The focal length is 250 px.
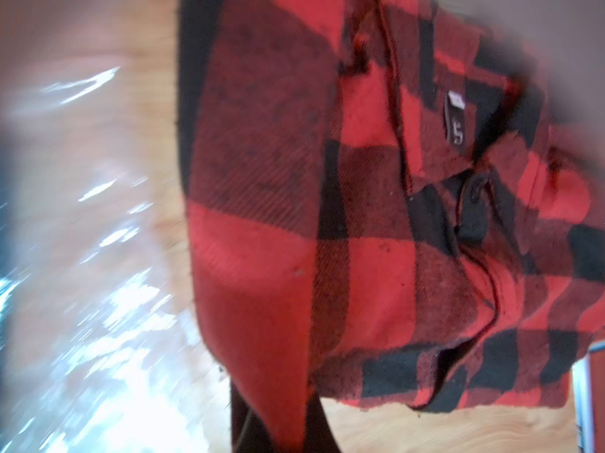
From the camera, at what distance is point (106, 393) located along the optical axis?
196mm

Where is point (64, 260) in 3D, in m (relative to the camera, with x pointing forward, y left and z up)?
(0.189, 0.188, -0.025)

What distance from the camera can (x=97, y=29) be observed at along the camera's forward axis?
0.619ft

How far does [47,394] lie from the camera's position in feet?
0.618

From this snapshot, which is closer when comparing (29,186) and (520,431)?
(29,186)

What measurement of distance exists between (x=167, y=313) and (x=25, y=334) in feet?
0.348

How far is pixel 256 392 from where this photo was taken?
71 millimetres

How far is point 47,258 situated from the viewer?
18.6cm

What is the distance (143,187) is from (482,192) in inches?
10.38

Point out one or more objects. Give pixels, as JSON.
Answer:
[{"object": "red shirt", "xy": [264, 197]}]

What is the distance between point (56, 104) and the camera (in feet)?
0.607

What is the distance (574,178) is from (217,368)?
0.343m

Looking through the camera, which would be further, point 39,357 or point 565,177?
point 565,177

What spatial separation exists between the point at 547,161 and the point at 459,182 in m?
0.103

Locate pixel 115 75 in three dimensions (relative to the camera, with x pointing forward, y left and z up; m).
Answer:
(0.192, 0.149, 0.112)

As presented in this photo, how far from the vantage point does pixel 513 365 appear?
21.2cm

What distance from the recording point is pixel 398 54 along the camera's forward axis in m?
0.185
